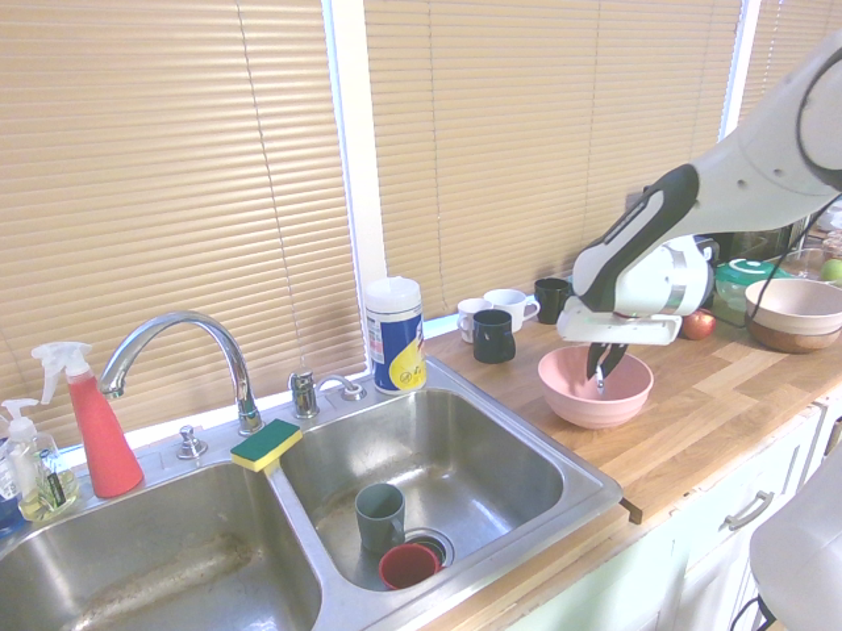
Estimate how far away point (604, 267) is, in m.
0.658
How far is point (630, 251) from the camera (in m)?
0.612
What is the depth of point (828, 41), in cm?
41.8
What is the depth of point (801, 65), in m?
0.436
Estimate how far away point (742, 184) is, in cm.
49.4
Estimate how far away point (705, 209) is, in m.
0.527
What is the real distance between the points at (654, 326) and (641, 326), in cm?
2.2
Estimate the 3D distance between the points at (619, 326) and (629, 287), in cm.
20.3
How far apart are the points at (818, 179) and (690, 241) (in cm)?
25.6
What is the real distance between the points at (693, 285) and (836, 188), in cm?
23.0
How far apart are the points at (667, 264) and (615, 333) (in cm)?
21.3
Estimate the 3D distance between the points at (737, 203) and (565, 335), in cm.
39.9
